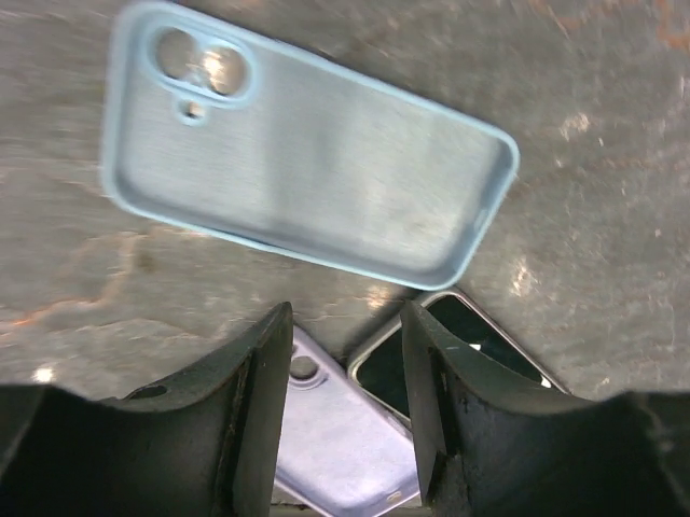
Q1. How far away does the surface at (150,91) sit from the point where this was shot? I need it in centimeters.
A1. I'd estimate 15.4 centimeters.

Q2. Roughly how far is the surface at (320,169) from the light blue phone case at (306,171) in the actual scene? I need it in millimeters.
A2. It comes to 6 millimeters.

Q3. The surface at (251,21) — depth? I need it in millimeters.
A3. Around 148 millimeters.

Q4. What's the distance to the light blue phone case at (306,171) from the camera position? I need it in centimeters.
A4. Depth: 17.4 centimeters.

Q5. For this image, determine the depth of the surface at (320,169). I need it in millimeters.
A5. Approximately 174 millimeters.

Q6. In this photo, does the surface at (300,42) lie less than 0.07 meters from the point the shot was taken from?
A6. Nope

